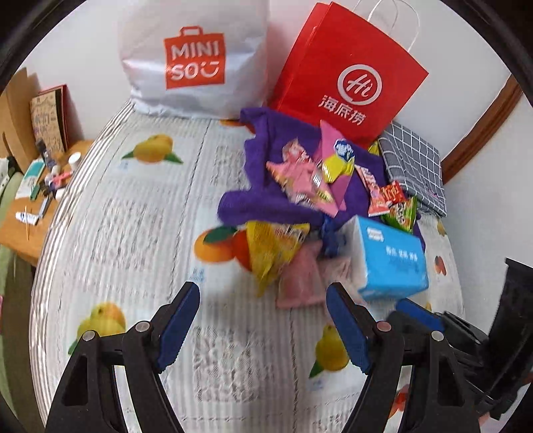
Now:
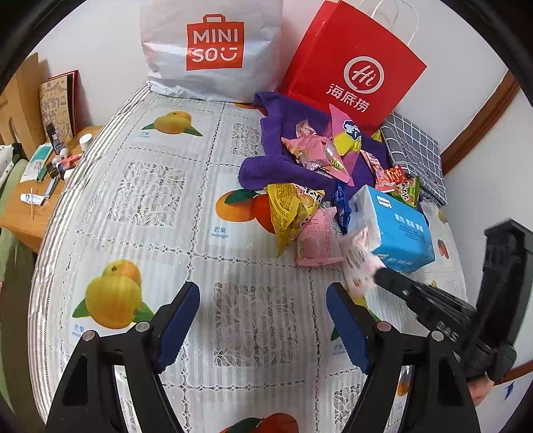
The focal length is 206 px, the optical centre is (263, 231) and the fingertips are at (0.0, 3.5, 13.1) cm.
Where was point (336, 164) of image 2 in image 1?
[324, 195]
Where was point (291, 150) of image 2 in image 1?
[276, 177]
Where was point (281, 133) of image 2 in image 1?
[266, 157]
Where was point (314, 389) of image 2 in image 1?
[292, 420]
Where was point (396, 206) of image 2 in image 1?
[389, 235]
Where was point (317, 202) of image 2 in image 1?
[300, 241]
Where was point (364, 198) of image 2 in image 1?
[353, 231]
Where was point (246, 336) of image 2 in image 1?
[224, 376]
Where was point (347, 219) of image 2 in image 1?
[333, 254]
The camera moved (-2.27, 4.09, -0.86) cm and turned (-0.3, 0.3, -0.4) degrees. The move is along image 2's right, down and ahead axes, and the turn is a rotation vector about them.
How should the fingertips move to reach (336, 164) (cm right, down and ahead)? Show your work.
In image 1: (324, 195)
Lens distortion: too large to triangulate
Depth ≈ 22.8 cm
Right of the camera ≈ 8.9 cm
Down from the camera ≈ -8.1 cm
Offset = (right, down, depth) - fingertips = (8.9, -8.1, 22.8) - (0.0, 3.5, 13.1) = (8.9, -11.6, 9.7) cm
Between the fingers? no
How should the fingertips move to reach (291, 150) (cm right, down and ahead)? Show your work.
In image 1: (276, 177)
Lens distortion: too large to triangulate
Depth ≈ 26.5 cm
Right of the camera ≈ 3.8 cm
Down from the camera ≈ -11.1 cm
Offset = (right, down, depth) - fingertips = (3.8, -11.1, 26.5) - (0.0, 3.5, 13.1) = (3.8, -14.6, 13.4) cm
Between the fingers? no
